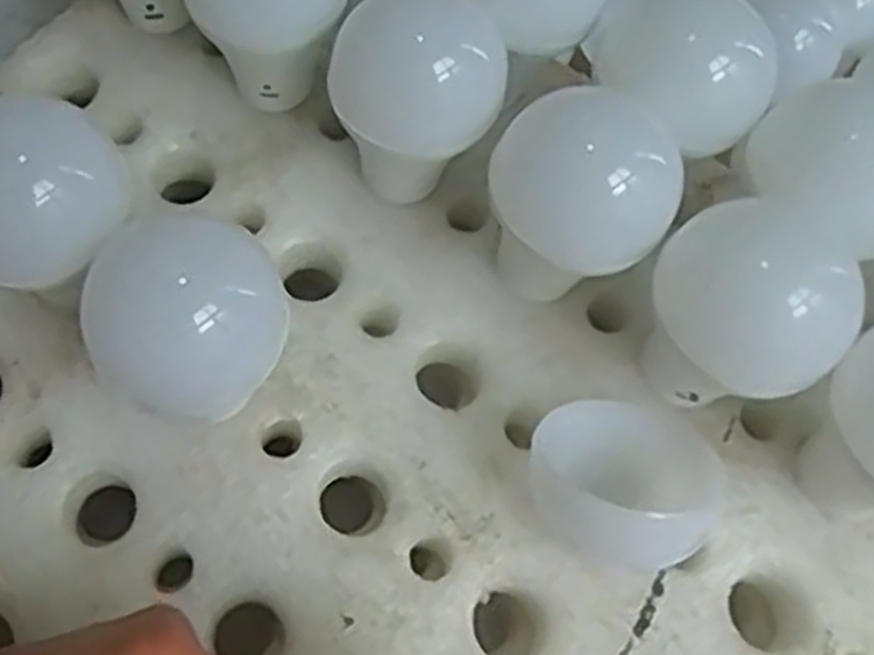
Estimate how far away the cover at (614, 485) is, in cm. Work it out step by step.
Opposite edges: (530, 485), (723, 485)
Physical span ≈ 6.9 cm
Apparent span = 723 - 530 = 193 px
Focal length ≈ 1020 px
Distance from the camera = focal length × physical span / apparent span = 1020 × 6.9 / 193 = 36.5 cm
